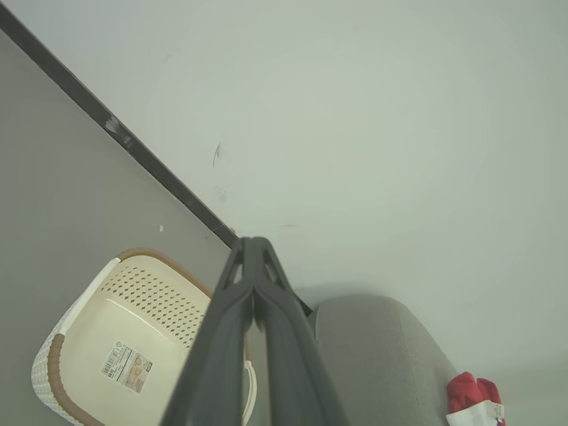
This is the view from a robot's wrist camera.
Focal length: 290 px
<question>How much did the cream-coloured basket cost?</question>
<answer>The photo can't tell me what the basket cost.</answer>
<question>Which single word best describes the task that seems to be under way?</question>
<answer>Reaching</answer>
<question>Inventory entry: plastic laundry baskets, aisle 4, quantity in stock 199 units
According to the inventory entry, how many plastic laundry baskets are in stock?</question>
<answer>199 units</answer>
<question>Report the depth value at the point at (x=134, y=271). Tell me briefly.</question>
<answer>Roughly 44.2 centimeters from the viewpoint.</answer>
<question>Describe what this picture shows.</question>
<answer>A gripper points toward a pale wall and grey floor, with a cream plastic basket with brown trim at the lower left, a rounded grey object beside it and something red and white at the right edge.</answer>
